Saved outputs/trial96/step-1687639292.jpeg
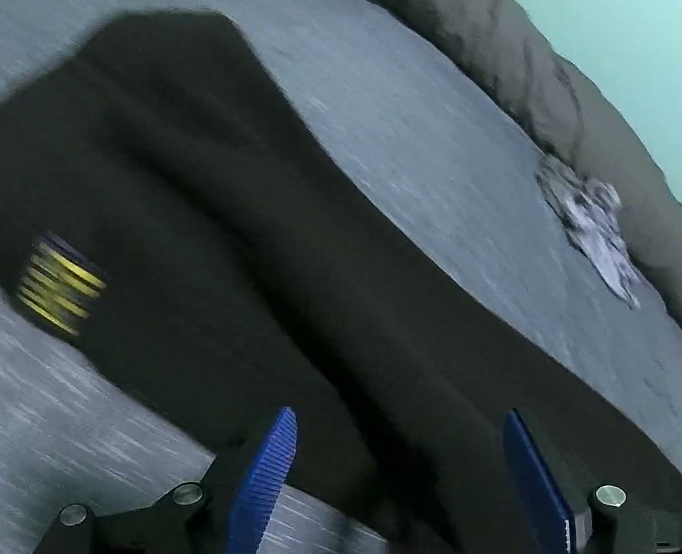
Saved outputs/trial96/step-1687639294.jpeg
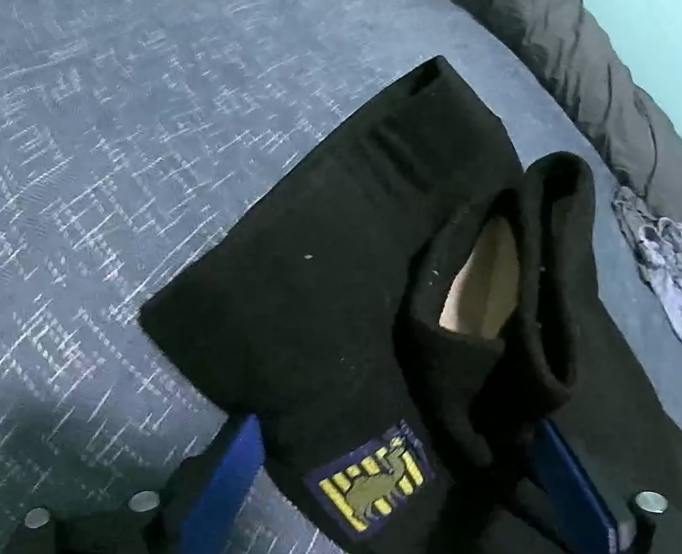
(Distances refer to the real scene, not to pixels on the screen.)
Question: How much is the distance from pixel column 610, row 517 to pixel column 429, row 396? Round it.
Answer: 8 centimetres

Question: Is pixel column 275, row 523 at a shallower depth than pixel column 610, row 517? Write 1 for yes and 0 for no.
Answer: 0

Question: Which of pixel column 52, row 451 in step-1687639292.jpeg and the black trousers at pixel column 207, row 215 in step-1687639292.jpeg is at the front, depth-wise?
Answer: pixel column 52, row 451 in step-1687639292.jpeg

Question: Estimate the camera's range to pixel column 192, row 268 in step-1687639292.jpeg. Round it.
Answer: 16 centimetres

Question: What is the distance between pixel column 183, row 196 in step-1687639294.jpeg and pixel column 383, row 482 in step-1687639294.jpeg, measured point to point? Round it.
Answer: 11 centimetres

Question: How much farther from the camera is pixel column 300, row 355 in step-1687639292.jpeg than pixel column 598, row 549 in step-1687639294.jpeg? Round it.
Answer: 12 centimetres

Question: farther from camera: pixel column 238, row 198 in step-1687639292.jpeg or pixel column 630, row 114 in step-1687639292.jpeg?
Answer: pixel column 630, row 114 in step-1687639292.jpeg

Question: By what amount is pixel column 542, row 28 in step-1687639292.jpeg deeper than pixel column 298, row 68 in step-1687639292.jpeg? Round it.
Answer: 43 centimetres

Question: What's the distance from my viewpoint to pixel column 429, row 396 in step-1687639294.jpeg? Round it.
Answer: 13 centimetres

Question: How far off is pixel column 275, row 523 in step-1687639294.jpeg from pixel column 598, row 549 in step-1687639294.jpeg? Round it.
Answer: 9 centimetres

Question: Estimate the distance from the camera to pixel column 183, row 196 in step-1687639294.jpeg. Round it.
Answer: 14 centimetres

